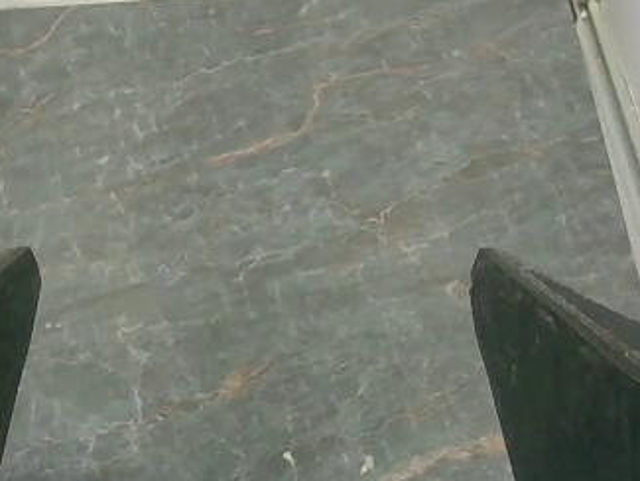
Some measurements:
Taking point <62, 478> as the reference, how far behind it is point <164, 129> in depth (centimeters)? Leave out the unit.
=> 10.4
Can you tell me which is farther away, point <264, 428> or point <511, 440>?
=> point <264, 428>
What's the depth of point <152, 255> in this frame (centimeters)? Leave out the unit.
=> 54.3
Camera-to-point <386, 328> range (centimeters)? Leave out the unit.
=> 51.7
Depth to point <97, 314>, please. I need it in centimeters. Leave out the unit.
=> 52.6
